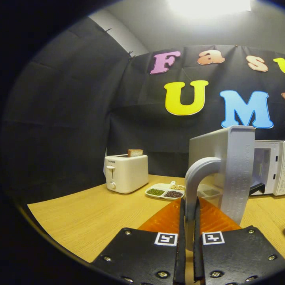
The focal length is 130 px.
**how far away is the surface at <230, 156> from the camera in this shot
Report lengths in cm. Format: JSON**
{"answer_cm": 9.0}

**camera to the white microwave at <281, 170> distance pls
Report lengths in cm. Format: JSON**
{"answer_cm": 22.5}

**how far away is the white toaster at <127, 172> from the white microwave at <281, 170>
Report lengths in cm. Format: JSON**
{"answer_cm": 56.0}

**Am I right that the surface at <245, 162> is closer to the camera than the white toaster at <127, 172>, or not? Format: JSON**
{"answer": true}

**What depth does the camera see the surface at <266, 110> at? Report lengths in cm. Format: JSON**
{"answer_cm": 47.9}

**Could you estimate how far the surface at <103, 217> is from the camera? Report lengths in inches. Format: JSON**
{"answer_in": 11.8}

